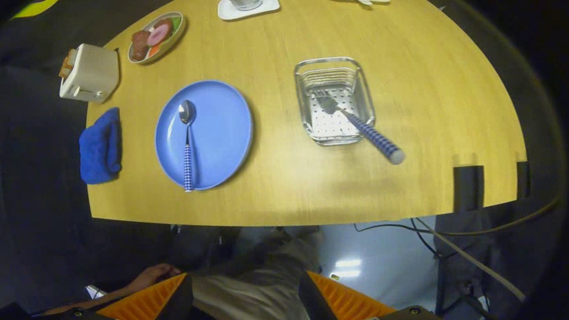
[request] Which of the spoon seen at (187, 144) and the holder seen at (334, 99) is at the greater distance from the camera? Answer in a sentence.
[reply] As for the spoon seen at (187, 144) and the holder seen at (334, 99), the farther away is the spoon.
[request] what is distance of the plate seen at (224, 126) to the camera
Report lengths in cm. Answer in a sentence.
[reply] The plate seen at (224, 126) is at a depth of 35.6 cm.
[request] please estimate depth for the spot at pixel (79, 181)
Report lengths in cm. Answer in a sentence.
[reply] Looking through the camera, the spot at pixel (79, 181) is about 64.8 cm away.
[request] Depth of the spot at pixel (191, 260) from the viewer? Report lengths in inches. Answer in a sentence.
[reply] In this image, the depth of the spot at pixel (191, 260) is roughly 28.9 in.
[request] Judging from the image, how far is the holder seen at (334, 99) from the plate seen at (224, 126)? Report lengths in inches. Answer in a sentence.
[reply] The segment joining the holder seen at (334, 99) and the plate seen at (224, 126) has a length of 7.3 in.
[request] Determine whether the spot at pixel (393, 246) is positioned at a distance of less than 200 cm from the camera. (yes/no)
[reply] Yes.
